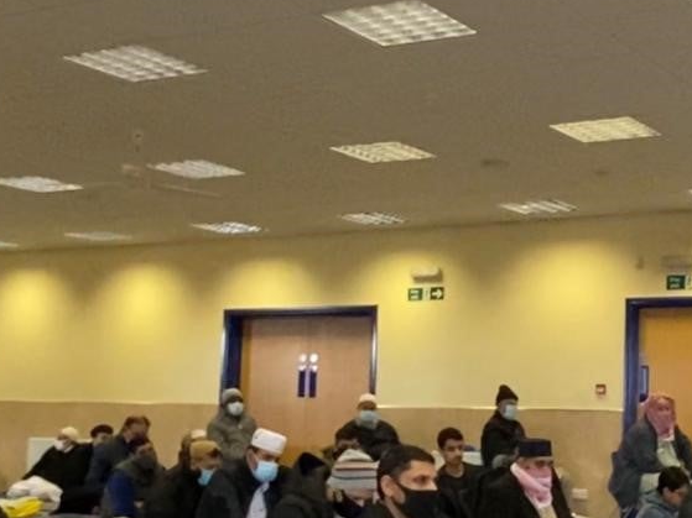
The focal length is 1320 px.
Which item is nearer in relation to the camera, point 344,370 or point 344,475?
point 344,475

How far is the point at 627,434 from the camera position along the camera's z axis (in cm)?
1057

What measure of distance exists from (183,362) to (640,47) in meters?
9.66

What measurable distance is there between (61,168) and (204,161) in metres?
1.33

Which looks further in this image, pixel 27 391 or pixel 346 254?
pixel 27 391

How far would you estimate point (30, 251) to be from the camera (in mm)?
17240

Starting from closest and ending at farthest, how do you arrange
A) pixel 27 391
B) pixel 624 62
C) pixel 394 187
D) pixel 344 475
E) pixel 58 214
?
1. pixel 344 475
2. pixel 624 62
3. pixel 394 187
4. pixel 58 214
5. pixel 27 391

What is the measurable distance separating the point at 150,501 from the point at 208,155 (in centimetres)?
350

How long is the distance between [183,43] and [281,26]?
0.70 m

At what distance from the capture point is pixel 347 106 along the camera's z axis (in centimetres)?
865

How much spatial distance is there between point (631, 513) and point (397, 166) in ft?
11.3

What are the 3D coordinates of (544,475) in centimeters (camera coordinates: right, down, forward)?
(129, 142, 847)

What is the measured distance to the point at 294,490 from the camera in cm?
604

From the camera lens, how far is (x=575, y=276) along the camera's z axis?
12.8 meters

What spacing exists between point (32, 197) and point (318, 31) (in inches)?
256

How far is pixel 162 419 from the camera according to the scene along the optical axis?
51.3 ft

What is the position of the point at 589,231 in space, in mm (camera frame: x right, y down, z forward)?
(2384, -273, 12746)

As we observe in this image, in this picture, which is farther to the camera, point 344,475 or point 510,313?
point 510,313

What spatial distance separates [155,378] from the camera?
1593cm

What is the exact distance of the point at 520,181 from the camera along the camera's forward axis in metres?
11.0

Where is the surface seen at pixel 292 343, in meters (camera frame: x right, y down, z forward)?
(-0.58, 0.95, 15.03)

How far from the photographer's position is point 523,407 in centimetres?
1301

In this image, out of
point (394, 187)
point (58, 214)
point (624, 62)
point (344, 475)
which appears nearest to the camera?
point (344, 475)
